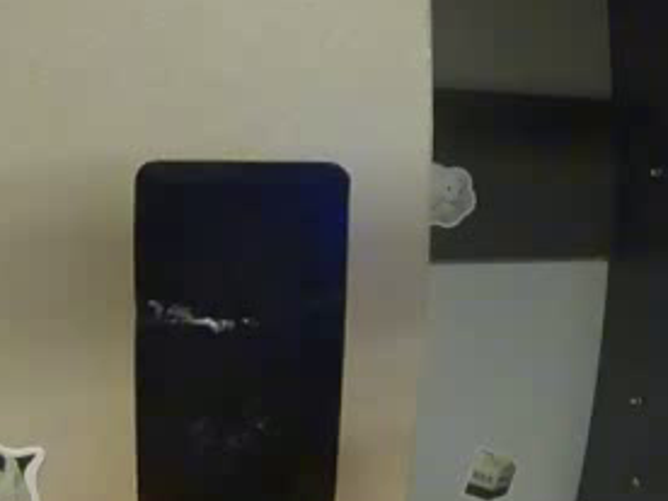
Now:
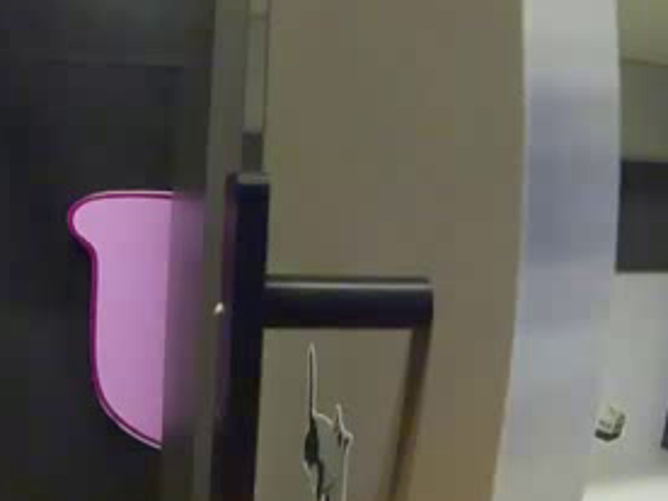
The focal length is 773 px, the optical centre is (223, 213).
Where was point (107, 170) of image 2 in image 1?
out of view
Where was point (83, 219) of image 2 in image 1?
out of view
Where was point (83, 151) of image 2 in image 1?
out of view
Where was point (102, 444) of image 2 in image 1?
out of view
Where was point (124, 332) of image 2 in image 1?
out of view
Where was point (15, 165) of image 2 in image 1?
out of view
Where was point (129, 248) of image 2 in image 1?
out of view
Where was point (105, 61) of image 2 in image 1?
out of view
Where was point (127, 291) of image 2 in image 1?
out of view
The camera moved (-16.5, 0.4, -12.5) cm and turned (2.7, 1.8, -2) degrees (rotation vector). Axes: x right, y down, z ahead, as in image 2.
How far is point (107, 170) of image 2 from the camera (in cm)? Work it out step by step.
Same point in image 1: out of view, so can't triangulate
Depth by eye: about 75.4 cm
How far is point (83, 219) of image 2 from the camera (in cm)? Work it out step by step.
Same point in image 1: out of view, so can't triangulate
Depth by eye: about 73.7 cm
